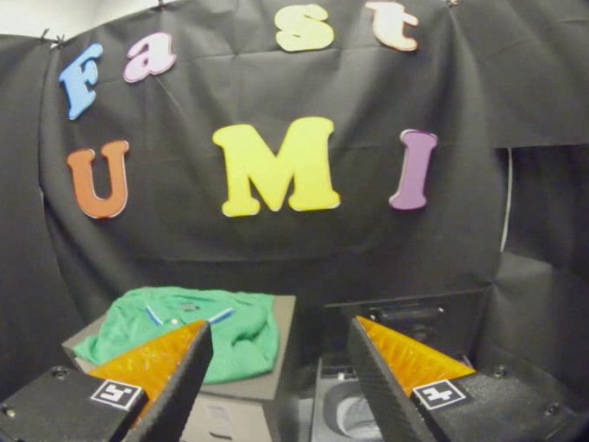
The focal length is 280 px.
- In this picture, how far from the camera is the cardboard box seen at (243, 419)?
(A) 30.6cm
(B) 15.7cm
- A
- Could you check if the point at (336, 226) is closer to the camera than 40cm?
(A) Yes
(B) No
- B
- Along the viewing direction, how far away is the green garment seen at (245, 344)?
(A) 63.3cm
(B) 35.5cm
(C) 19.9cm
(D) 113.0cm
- B
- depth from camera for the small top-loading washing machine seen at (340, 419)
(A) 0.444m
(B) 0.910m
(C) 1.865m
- A
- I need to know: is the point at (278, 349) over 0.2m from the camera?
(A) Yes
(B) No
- A
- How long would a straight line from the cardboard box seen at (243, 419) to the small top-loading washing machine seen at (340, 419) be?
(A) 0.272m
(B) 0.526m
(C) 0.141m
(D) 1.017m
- A
